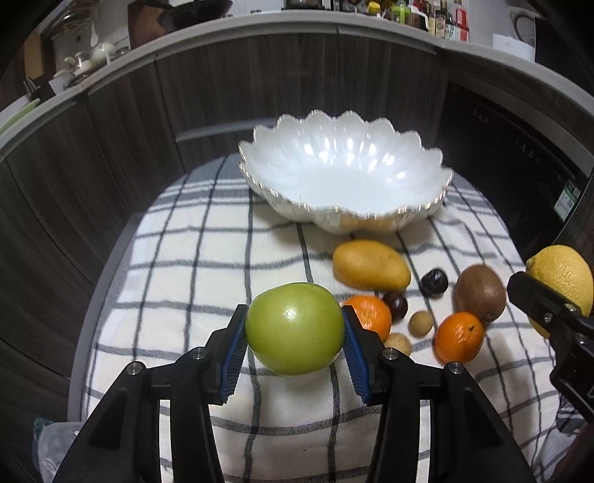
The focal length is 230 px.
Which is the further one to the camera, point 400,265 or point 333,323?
point 400,265

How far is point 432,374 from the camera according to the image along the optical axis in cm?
6.3

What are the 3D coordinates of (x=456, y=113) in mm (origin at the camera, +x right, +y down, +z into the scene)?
(536, -461, 510)

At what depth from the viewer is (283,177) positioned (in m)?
0.32

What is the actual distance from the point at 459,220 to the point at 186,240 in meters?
0.37

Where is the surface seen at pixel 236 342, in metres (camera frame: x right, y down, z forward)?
(-0.023, 0.036, 0.085)

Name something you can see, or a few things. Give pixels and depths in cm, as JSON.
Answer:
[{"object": "green apple", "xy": [294, 329], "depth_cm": 8.6}, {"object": "small table", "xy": [193, 260], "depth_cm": 23.9}, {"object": "white scalloped bowl", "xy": [345, 175], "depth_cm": 32.9}, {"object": "mango", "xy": [371, 265], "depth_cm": 19.1}, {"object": "kiwi", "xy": [481, 294], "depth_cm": 15.3}]

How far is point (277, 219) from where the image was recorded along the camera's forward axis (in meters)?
0.28

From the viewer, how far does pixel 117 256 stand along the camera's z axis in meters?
0.83

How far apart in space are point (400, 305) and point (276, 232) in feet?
0.52

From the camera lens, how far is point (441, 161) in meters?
0.25

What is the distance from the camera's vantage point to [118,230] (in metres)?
0.84

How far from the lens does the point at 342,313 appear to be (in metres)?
0.11

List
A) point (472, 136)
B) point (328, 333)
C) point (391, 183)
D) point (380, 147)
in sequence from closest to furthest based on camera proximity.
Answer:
point (328, 333)
point (391, 183)
point (380, 147)
point (472, 136)

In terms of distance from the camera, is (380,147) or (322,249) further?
(380,147)

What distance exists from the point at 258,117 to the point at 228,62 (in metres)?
0.23

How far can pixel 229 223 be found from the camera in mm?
276

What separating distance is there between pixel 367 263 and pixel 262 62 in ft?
2.28
